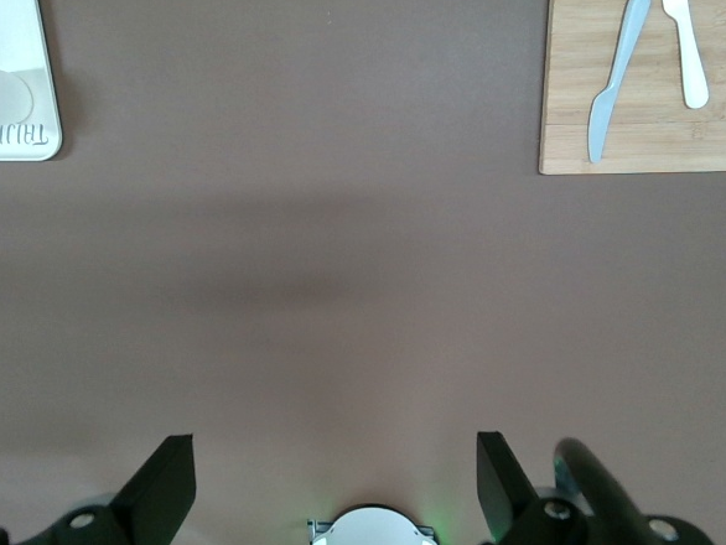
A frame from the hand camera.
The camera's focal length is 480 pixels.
the tray near (15, 16) camera depth (m): 0.537
dist point (384, 276) to the tray near (15, 16) (m): 0.517
how much farther point (148, 447) is than point (361, 139) (m): 0.144
farther from lens, point (491, 452) or point (476, 332): point (476, 332)
